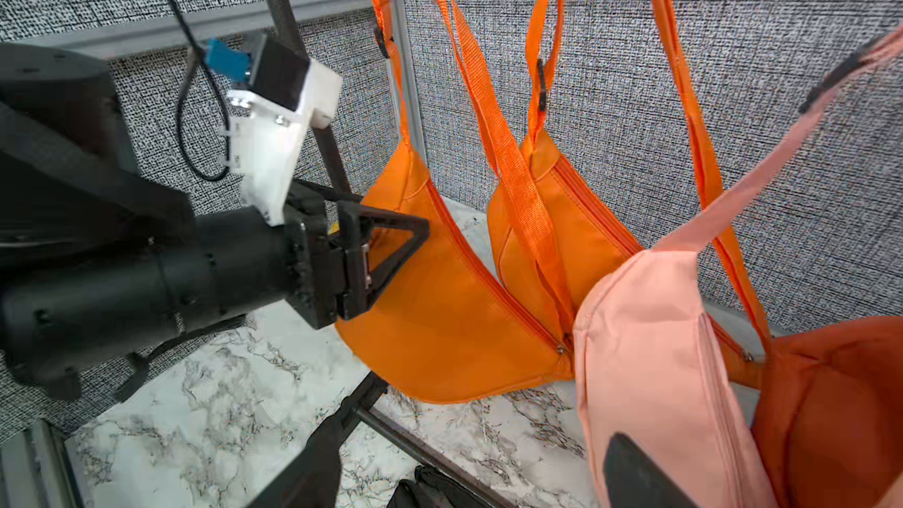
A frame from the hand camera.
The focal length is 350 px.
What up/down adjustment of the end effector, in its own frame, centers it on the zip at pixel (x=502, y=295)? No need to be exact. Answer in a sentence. The TCP, moving up or down in the gripper's own frame to center on the zip at pixel (x=502, y=295), needs to go 67 mm down.
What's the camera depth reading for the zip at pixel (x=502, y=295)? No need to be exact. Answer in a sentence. That's 289 mm.
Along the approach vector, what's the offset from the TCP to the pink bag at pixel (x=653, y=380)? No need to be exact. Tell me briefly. 134 mm more.
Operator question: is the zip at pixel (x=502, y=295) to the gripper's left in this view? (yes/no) no
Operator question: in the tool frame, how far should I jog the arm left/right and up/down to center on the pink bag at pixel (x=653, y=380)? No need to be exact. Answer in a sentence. Move the gripper 131 mm right and 105 mm down.
